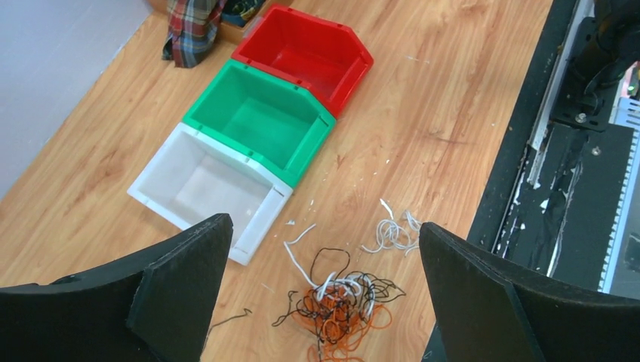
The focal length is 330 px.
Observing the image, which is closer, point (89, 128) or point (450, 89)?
point (450, 89)

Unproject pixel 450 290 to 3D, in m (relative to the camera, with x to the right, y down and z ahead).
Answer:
(0.042, 0.036, 0.110)

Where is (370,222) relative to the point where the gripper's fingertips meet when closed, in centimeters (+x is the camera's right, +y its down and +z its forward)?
(6.2, 3.5, 30.3)

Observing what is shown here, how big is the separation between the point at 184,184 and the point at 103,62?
326 millimetres

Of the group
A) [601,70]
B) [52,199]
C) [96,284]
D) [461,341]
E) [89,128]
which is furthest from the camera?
[89,128]

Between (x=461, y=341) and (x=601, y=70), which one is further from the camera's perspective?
(x=601, y=70)

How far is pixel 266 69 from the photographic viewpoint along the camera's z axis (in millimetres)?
467

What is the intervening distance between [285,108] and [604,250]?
46.8cm

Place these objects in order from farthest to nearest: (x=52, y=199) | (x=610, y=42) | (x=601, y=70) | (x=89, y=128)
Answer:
(x=89, y=128), (x=52, y=199), (x=601, y=70), (x=610, y=42)

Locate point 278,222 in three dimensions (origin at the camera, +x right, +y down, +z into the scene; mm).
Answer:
(-67, 55, 470)

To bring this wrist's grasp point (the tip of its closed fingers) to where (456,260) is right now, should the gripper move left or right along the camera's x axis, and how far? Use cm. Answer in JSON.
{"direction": "right", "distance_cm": 4.3}

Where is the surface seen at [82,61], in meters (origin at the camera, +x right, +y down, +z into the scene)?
(-0.438, -0.222, 0.580)

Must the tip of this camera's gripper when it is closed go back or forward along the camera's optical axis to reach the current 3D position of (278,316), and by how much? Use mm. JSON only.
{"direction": "forward", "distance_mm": 277}

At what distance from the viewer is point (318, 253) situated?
0.443m

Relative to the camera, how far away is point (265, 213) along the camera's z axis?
1.425 feet

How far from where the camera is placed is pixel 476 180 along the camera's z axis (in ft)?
1.487

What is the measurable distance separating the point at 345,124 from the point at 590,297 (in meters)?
0.460

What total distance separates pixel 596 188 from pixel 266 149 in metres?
0.462

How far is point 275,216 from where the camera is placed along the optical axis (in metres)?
0.444

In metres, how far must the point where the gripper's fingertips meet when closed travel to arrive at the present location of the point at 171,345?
0.076

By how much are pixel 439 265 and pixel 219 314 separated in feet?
1.294

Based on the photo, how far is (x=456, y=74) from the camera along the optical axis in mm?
516

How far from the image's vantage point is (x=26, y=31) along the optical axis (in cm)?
49.4

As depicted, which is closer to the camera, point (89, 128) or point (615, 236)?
point (615, 236)

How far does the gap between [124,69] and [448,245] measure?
0.700 m

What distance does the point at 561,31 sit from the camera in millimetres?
515

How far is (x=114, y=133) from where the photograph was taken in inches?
22.23
